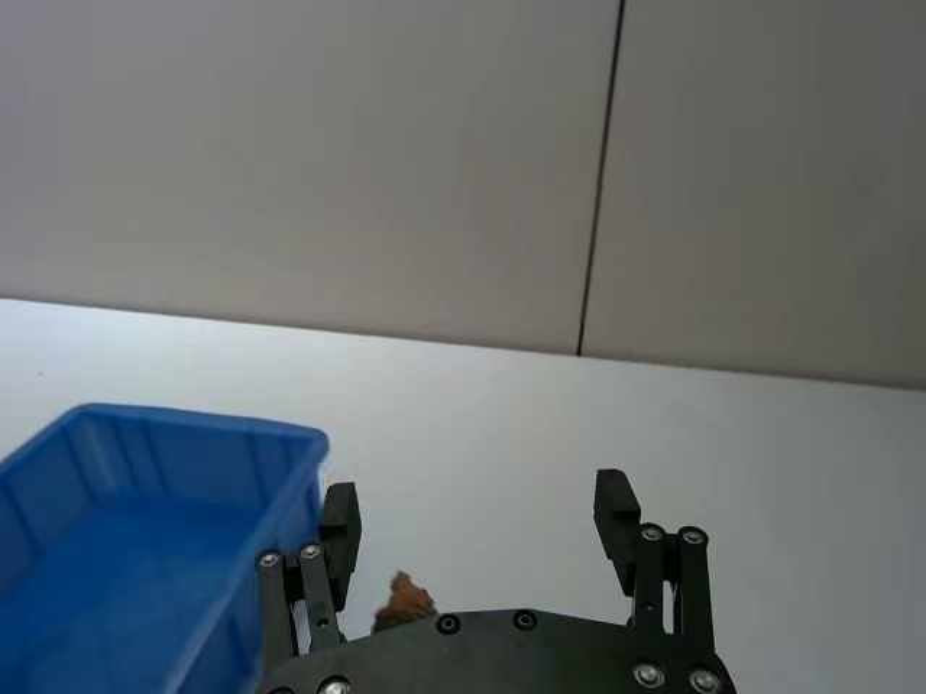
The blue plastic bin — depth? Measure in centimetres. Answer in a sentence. The blue plastic bin appears at a camera distance of 36.3 cm.
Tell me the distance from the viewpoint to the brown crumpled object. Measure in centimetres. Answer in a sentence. Along the camera's viewing axis, the brown crumpled object is 25.9 cm out.
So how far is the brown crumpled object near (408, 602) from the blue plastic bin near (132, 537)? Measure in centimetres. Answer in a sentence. The segment joining the brown crumpled object near (408, 602) and the blue plastic bin near (132, 537) has a length of 21.4 cm.
